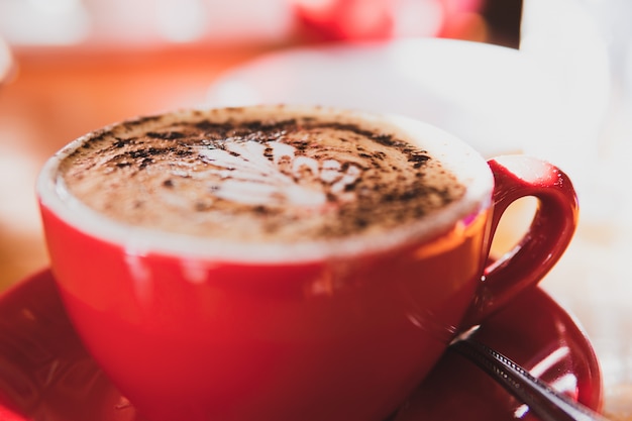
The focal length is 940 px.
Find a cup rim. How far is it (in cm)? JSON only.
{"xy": [294, 250], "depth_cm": 17.9}
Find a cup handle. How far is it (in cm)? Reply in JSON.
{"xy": [537, 234], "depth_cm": 23.4}
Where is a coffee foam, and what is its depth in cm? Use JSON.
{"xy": [270, 180], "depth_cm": 21.2}
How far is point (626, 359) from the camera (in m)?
0.258
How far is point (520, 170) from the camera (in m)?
0.221
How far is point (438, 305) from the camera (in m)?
0.199
